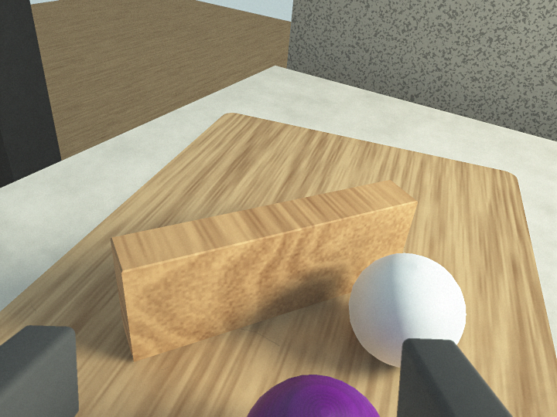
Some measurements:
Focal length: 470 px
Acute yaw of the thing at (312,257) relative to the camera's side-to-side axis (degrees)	27
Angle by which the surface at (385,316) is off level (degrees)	63
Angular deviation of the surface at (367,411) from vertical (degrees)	53
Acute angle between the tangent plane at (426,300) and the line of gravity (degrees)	54
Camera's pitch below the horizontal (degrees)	34
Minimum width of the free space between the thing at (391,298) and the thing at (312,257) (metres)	0.017
